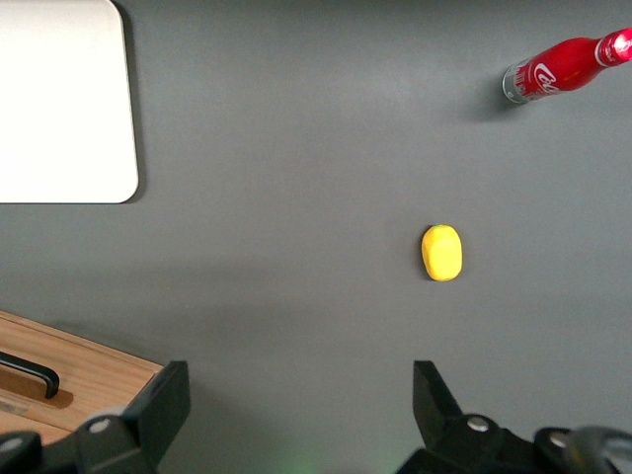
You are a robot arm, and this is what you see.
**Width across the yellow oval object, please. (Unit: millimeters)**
52

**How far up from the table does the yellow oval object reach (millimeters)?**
42

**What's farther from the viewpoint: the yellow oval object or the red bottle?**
yellow oval object

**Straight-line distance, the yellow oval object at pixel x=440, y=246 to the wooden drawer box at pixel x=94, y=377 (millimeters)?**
511

